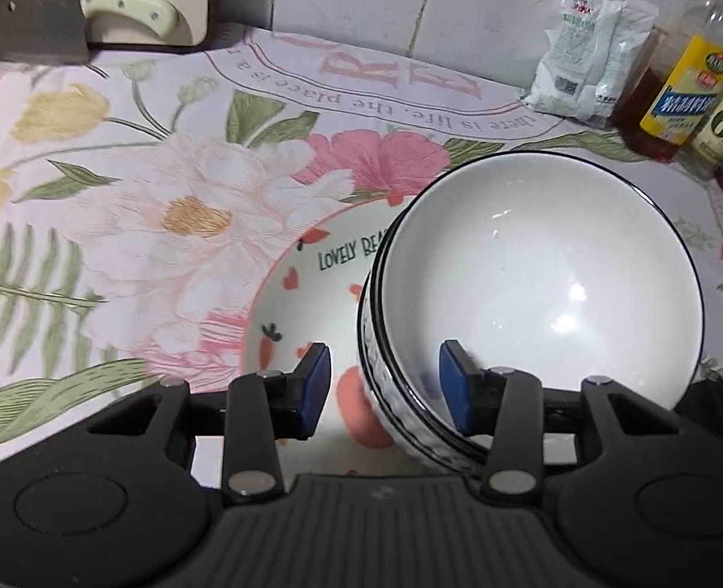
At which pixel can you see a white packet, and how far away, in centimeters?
(583, 55), 34.6 centimeters

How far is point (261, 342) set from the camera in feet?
0.65

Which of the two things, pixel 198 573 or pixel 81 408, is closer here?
pixel 198 573

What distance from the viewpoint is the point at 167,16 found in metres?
0.32

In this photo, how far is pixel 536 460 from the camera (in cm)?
6.8

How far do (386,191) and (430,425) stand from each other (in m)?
0.22

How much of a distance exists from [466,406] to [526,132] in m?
0.36

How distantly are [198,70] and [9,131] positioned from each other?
7.54 inches

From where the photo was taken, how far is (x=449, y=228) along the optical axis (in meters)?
0.17

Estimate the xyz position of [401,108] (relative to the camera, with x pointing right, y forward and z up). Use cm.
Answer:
(3.4, 36.9, 16.3)

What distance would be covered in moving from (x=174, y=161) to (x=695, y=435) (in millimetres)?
332

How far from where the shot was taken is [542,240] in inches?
6.95

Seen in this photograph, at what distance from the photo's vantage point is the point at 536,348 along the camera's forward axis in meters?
0.18

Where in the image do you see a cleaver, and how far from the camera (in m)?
(41, 25), 0.304 m

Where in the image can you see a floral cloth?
(77, 216)

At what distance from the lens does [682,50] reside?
12.65 inches

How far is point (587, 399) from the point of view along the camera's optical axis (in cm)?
8.8

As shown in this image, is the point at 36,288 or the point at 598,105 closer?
the point at 36,288

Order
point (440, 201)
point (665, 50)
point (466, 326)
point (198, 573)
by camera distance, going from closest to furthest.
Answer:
point (198, 573)
point (440, 201)
point (466, 326)
point (665, 50)

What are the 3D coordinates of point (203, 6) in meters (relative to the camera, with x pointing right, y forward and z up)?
(-0.150, 0.328, 0.258)
